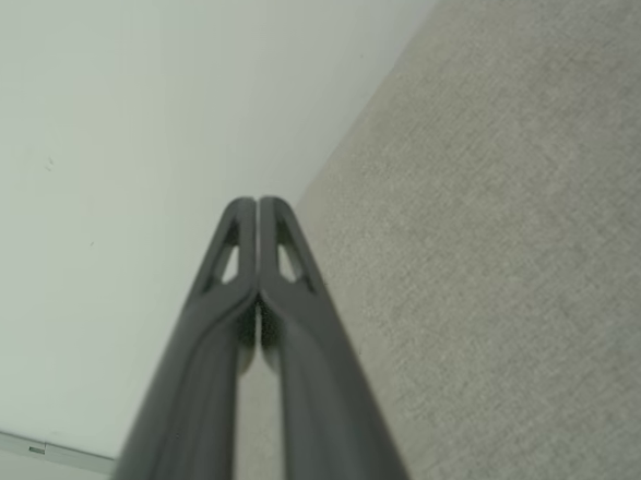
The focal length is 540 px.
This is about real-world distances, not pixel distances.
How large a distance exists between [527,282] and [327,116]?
46.7 cm

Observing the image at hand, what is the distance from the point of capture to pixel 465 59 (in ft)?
1.028

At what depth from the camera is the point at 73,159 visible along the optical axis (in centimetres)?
61.9

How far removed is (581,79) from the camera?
0.751 feet

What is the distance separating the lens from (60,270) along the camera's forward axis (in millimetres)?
744

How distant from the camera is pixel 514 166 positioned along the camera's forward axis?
0.245 m

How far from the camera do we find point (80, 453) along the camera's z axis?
1.031 m

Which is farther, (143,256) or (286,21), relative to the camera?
(143,256)

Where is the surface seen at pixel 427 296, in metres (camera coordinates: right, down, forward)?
(0.050, 0.026, 0.267)

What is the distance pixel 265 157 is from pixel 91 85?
228mm

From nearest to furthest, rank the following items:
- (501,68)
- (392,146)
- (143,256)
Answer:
(501,68), (392,146), (143,256)

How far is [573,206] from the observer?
0.694 ft

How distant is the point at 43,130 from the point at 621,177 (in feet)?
1.923

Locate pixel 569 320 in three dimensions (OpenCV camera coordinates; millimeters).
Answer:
(85, 27, 198)

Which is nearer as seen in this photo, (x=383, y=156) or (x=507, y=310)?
(x=507, y=310)

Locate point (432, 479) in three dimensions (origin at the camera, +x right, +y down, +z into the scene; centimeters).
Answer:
(4.4, 9.4, 22.8)

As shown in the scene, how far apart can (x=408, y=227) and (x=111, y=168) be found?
477mm

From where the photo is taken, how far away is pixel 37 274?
744mm

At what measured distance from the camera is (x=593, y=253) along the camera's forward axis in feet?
0.651

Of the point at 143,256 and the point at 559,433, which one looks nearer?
the point at 559,433

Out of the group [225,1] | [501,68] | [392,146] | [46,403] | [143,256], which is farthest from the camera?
[46,403]

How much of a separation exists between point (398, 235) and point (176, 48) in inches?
15.42

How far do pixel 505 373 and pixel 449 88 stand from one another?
0.564 feet
